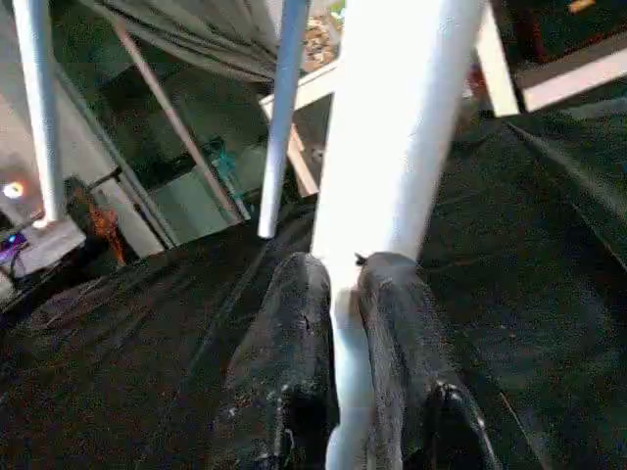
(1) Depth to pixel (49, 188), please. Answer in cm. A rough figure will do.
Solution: 25 centimetres
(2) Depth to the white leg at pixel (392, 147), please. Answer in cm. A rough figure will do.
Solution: 11 centimetres
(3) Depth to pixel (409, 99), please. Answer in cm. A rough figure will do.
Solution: 10 centimetres
